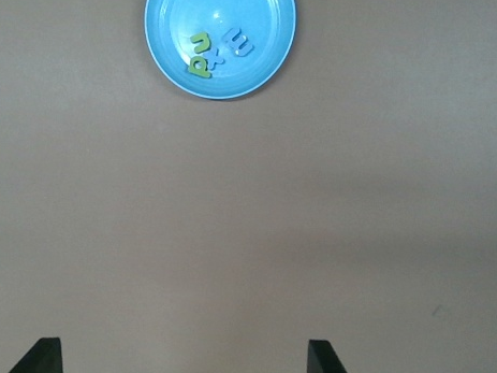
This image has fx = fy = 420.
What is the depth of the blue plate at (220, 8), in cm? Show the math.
Actual span ≈ 19.7 cm
Opposite edges: (145, 20), (295, 20)
Span in the image = 295 - 145 = 150 px
Distance from the camera = focal length * actual span / span in the image = 420 * 19.7 / 150 = 55.2 cm
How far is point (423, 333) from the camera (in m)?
0.637
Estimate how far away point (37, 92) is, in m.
0.599
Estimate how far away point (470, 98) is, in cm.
56.6
